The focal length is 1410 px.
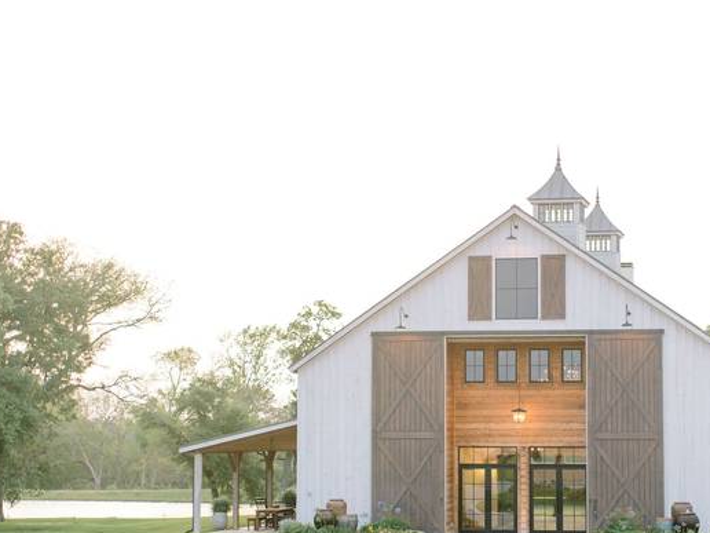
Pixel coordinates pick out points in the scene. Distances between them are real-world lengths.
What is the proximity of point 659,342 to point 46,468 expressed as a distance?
83.8 feet

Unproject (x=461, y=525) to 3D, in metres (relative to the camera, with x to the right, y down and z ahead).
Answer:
(2.98, 7.20, 39.21)

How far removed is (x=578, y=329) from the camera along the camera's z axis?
36.9 metres

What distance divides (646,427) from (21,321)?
82.0 ft

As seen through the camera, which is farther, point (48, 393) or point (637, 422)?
point (48, 393)

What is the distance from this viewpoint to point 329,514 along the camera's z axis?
36.5 meters

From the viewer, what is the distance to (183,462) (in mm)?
55090

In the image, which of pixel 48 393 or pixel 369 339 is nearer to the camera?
pixel 369 339

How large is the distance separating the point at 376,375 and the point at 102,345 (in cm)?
1967

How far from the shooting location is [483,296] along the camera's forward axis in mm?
37559

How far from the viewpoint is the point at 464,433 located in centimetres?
3946

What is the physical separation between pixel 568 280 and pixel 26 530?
19261 mm

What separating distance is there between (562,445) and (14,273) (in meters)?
23.3

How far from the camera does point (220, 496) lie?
55988 millimetres

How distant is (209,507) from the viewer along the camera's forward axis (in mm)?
62283

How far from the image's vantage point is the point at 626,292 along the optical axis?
36852 millimetres

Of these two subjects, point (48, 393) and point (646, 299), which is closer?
point (646, 299)

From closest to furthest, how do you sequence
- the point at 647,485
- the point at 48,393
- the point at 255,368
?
the point at 647,485 → the point at 48,393 → the point at 255,368

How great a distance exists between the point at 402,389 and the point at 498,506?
14.6ft

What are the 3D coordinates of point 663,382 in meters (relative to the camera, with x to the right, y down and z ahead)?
(8.04, 3.02, 36.24)

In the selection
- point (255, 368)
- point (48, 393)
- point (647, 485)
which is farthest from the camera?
point (255, 368)

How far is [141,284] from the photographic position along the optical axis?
180ft

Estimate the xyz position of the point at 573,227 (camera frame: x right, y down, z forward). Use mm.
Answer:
(7125, -1254, 45594)
